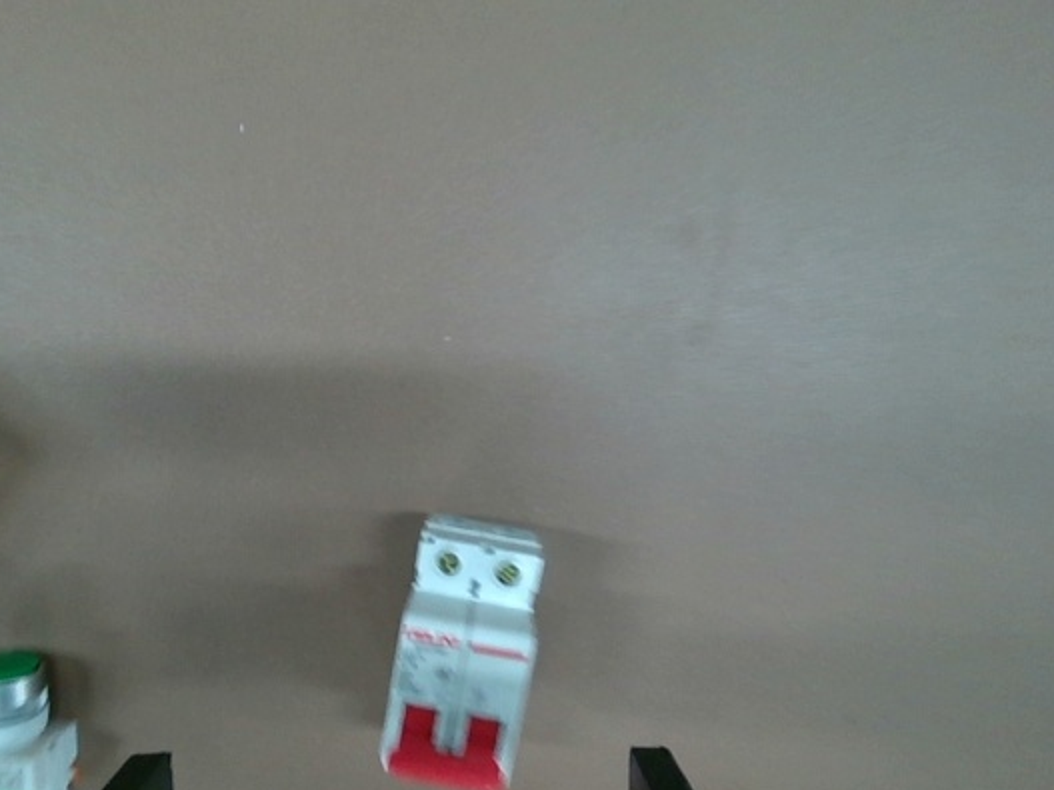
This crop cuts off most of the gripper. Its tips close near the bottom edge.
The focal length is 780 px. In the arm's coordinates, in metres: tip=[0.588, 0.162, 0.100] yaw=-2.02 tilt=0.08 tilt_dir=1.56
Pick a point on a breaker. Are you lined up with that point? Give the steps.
Breaker: at (467, 653)
Spot straight below the gripper: (424, 673)
Offset right in the picture ≈ 0.012 m
Offset up in the picture ≈ 0.006 m
Picture right, in the arm's axes = (cos(yaw), sin(yaw)) = (cos(-2.02), sin(-2.02)) = (-0.434, -0.901)
Picture up, in the arm's axes = (-sin(yaw), cos(yaw)) = (0.901, -0.434)
Move = offset right · picture right + offset up · picture up = 0.012 · (-0.434, -0.901) + 0.006 · (0.901, -0.434) = (0.000, -0.013) m
Goal = tip + move = (0.588, 0.162) + (0.000, -0.013) = (0.588, 0.149) m
Distance to move = √(0.000² + (-0.013)²) = 0.013 m
Lined up (within 0.02 m)? 0.013 < 0.02, so yes
